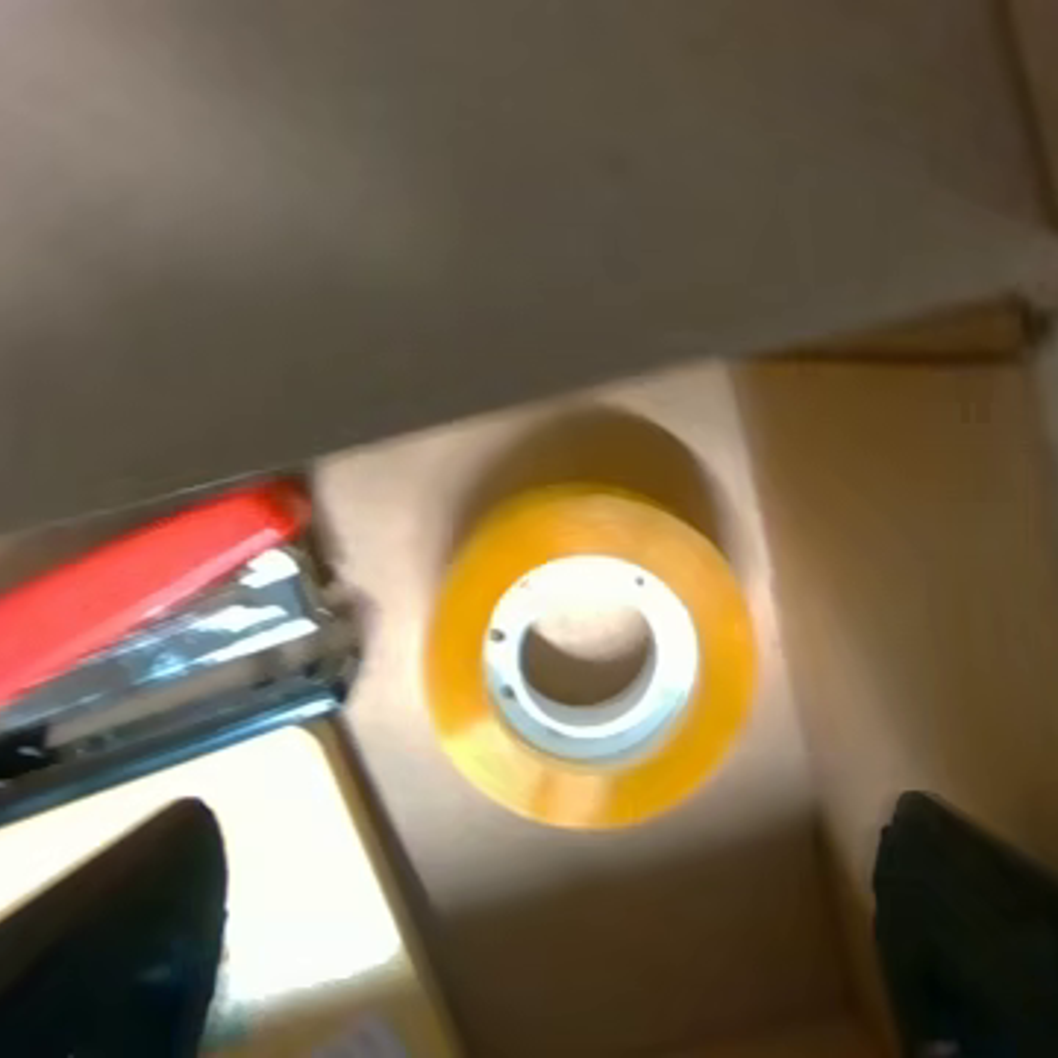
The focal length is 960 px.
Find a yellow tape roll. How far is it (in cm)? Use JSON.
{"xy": [577, 768], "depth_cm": 16.6}
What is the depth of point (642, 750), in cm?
16.5
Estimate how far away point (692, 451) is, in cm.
17.0
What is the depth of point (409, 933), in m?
0.175
